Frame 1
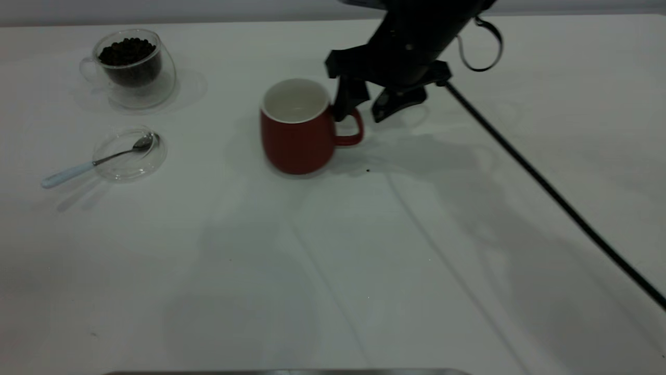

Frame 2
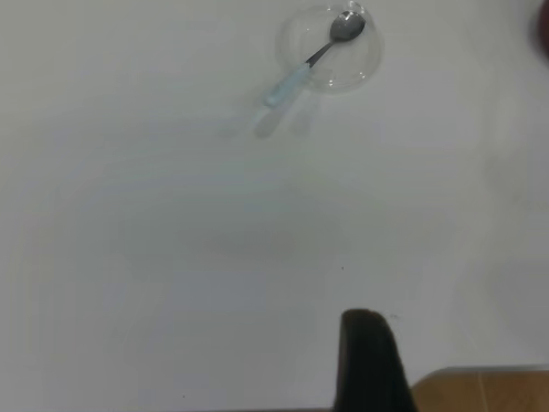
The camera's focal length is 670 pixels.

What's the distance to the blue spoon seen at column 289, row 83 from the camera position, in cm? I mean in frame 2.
56.0
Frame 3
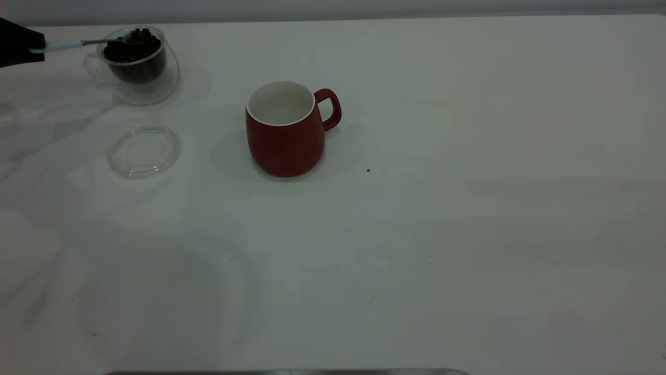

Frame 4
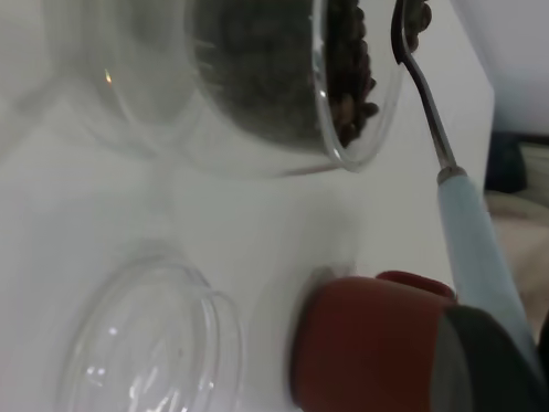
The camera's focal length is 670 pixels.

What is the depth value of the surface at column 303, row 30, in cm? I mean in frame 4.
18.3
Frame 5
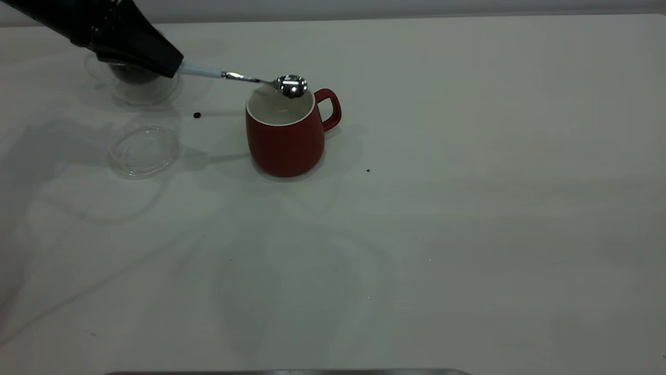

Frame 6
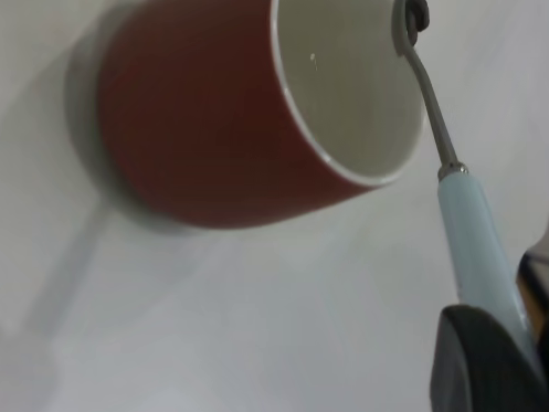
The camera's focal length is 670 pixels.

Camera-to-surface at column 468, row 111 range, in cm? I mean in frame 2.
55.6
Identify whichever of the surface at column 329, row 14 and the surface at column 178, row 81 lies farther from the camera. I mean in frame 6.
surface at column 329, row 14
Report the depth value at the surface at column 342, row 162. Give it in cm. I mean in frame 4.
20.6
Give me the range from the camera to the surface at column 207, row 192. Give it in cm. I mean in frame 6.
22.5
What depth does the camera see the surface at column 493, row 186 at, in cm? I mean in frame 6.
49.8
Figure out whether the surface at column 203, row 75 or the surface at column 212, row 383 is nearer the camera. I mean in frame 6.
surface at column 203, row 75
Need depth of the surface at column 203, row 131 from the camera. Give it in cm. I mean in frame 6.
20.8
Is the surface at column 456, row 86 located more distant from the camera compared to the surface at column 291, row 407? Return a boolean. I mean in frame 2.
True
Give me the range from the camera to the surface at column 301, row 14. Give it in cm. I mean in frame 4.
18.3
